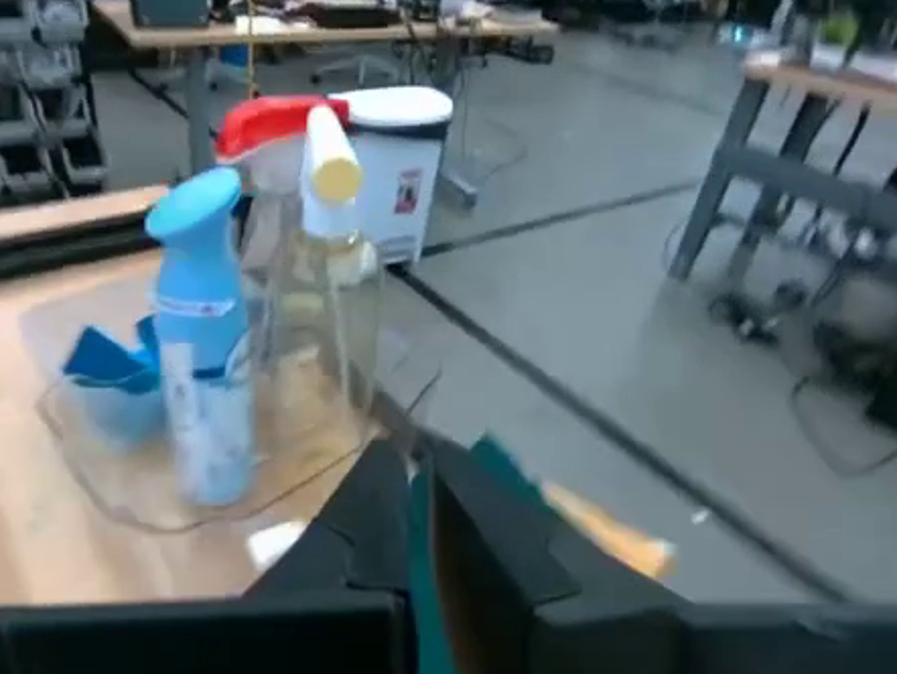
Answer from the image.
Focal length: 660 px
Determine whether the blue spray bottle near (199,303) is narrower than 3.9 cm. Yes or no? No.
